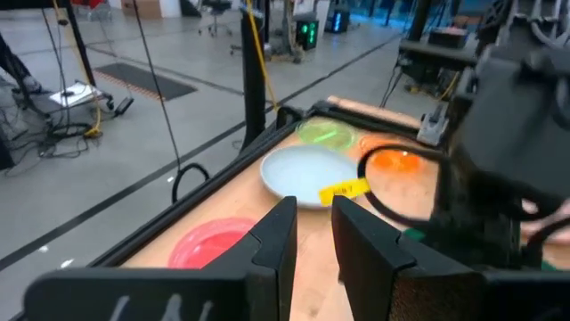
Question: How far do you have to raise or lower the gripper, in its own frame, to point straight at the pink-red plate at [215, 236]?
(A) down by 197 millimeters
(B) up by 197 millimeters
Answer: (A) down by 197 millimeters

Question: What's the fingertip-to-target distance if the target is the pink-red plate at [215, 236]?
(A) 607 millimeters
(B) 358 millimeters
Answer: (B) 358 millimeters

